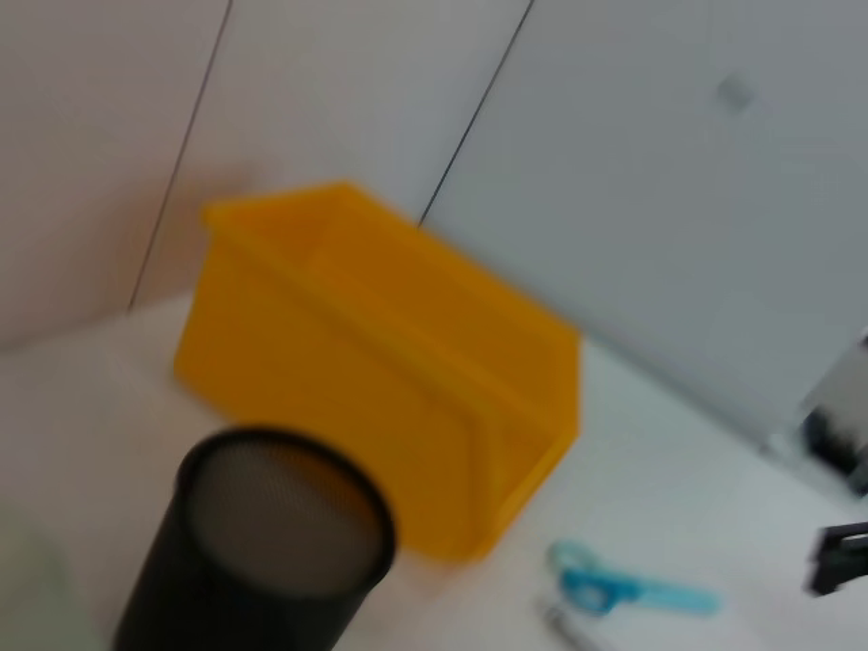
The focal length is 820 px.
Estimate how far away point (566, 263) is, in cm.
82.0
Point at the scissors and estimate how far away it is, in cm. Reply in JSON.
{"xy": [624, 592], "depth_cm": 49.3}
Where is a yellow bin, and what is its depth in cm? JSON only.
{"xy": [393, 353], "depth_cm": 39.6}
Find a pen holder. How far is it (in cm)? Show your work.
Location: (263, 556)
Edges: (161, 525), (361, 602)
Size in the image = sqrt((361 - 161)**2 + (602 - 525)**2) = 214 px
Real size ~ 7.3 cm
Distance from the camera = focal length * real size / size in the image = 820 * 7.3 / 214 = 28.0 cm
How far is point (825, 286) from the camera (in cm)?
72.6
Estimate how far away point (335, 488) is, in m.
0.333
